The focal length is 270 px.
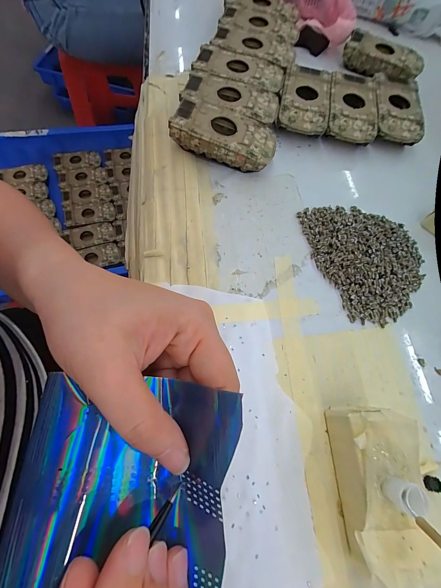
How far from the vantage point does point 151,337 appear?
0.130m

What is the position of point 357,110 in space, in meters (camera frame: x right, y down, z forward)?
(0.143, -0.191, 0.282)

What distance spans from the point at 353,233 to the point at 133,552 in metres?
0.253

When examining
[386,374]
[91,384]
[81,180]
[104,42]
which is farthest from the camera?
[104,42]

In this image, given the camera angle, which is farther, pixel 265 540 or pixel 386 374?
pixel 386 374

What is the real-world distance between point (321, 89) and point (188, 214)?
0.211 meters

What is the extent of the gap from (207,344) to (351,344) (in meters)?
0.132

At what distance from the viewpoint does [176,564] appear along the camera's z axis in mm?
113

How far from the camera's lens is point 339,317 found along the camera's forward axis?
0.217 metres

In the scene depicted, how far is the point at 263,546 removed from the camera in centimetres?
15.7

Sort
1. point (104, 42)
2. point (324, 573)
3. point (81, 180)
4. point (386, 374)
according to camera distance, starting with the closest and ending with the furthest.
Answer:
point (324, 573) < point (386, 374) < point (81, 180) < point (104, 42)

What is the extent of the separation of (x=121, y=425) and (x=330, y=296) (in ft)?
0.590

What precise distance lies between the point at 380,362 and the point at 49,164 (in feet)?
2.387

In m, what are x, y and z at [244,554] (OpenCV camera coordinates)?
(0.014, 0.149, 0.155)

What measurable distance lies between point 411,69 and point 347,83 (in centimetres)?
10.0

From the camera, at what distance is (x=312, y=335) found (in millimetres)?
209

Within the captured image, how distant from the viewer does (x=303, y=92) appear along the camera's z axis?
286 mm

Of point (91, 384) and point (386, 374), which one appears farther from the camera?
point (386, 374)

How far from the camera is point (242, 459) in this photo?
17.2 centimetres

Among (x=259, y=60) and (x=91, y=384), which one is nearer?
(x=91, y=384)

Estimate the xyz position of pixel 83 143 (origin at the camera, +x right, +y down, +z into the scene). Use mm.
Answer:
(-308, -337, 607)

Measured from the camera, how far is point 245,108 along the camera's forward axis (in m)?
0.269

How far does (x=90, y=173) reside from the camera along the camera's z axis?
601mm
